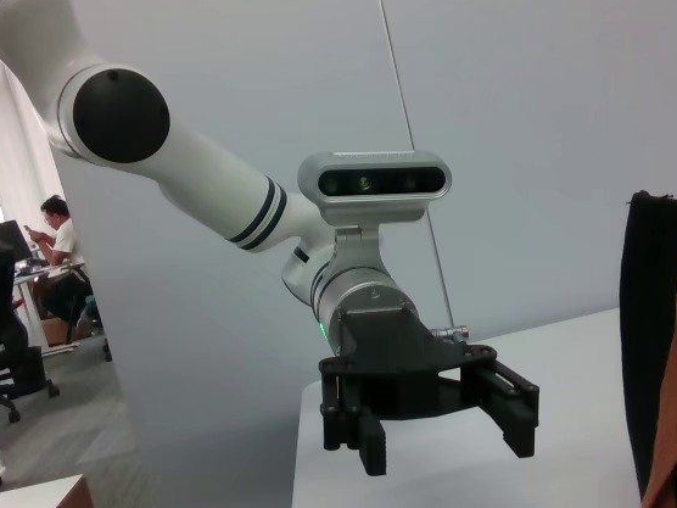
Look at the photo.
What depth does the camera see pixel (x=544, y=375) at? (in meters) No need to be exact. Reply in plain English.
From where the picture was taken, pixel (x=544, y=375) is about 0.69 meters away.
Depth comparison between pixel (x=587, y=256) and pixel (x=68, y=279): which is farther? Reply in plain English.
Comparing pixel (x=68, y=279) and pixel (x=587, y=256), the more distant object is pixel (x=68, y=279).
With pixel (x=112, y=338) as zero, what's the depth of pixel (x=5, y=185)? (in meters) No need to be exact. Reply in plain English.
Subtracting the depth of pixel (x=112, y=338) from that of pixel (x=5, y=185) gives 4.01 meters.
Report the depth value at pixel (x=474, y=409). (in meters) No need to be exact. Reply in plain English.
The distance between the camera and pixel (x=474, y=409) comes out to 0.64 meters.
Find the distance between pixel (x=18, y=447) and pixel (x=68, y=279). (in meters) No need to be exact. Reply in plain English.
The actual distance between pixel (x=18, y=447) and pixel (x=68, y=279) is close to 1.71 meters.
From where this photo was taken, how far away is pixel (x=18, y=447)? (in meters) No need to be exact. Reply in plain English.
In camera coordinates, pixel (x=18, y=447) has a depth of 3.20 meters.
From pixel (x=587, y=256), how far is pixel (x=474, y=409)? (in meters) No need to be exact. Reply in plain English.
Pixel (x=587, y=256) and pixel (x=474, y=409) sit about 0.30 meters from each other.
